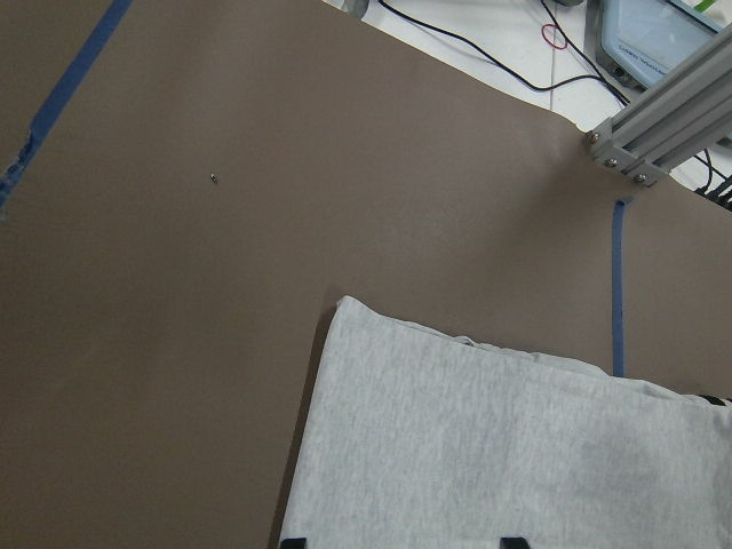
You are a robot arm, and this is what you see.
Could you tell me how far apart pixel (413, 511) and pixel (627, 57) really are? [cm] A rough figure will do. Write numbers in words. Sixty-six centimetres.
Depth reading at pixel (221, 162)? [cm] A rough figure will do. Write numbers in words. Thirty-two centimetres.
Can you tell how far pixel (217, 520) is from the camera? [cm] A rough figure will do. Write numbers in words. Twenty-five centimetres.
How far from the camera would you say pixel (317, 40) is? [cm] A rough figure will do. Write numbers in words. Thirty-nine centimetres.
What's the range from the camera to pixel (413, 511)? [cm] A rough figure will do. Write numbers in words. Twenty-nine centimetres.
Need depth of pixel (396, 142) from the camera. [cm] A rough figure will do. Write numbers in words. Thirty-eight centimetres.
Let me know the depth of pixel (627, 57). [cm] A rough figure will do. Write numbers in words. Sixty-nine centimetres.
Let me know the depth of pixel (523, 303). [cm] A rough figure will do. Write numbers in words. Thirty-seven centimetres.
